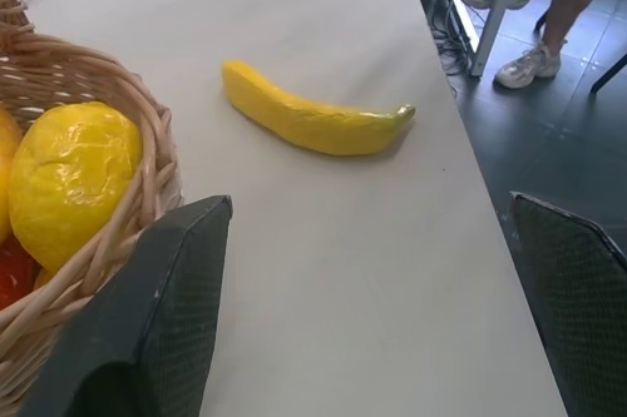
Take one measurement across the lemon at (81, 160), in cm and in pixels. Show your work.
Actual size ≈ 6.2 cm
Opposite edges: (13, 230), (125, 117)
Size in pixels = √((125 - 13)² + (230 - 117)²) = 159 px
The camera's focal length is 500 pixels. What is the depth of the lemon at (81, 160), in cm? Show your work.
Distance = focal length · actual size / size in pixels = 500 · 6.2 / 159 = 19.5 cm
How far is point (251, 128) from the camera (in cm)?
34.2
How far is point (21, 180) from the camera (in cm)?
18.8
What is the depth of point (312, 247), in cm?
27.6
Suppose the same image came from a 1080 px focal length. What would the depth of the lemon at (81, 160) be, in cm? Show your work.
Distance = focal length · actual size / size in pixels = 1080 · 6.2 / 159 = 42.1 cm
